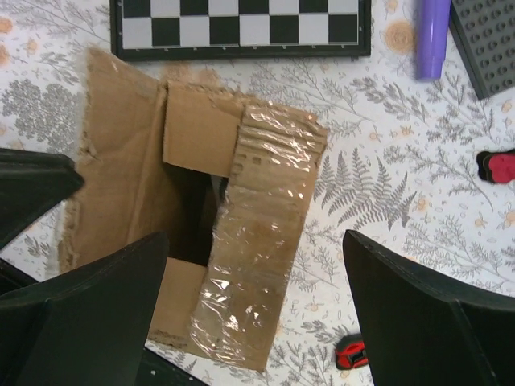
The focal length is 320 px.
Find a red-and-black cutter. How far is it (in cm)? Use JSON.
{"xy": [351, 354], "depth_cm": 40.2}
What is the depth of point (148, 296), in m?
0.122
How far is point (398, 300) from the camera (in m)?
0.090
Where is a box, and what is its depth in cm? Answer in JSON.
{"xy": [158, 137], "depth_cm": 19.8}
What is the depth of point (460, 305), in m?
0.065
